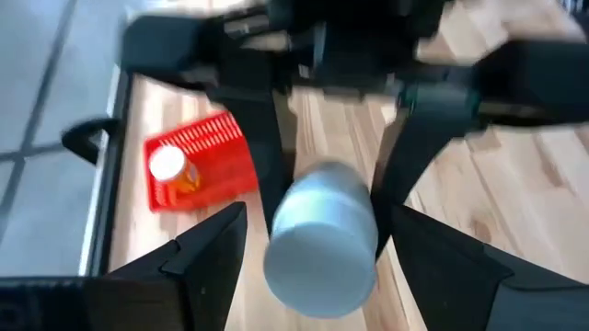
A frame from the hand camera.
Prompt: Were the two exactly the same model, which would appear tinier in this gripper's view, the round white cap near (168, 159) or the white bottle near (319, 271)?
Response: the round white cap

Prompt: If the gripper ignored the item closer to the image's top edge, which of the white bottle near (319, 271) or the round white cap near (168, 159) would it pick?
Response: the white bottle

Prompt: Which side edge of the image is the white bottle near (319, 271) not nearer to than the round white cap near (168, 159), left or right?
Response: left

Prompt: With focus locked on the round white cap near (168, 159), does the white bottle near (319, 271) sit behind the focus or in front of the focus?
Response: in front of the focus

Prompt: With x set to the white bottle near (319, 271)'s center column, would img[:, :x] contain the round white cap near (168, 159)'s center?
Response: yes

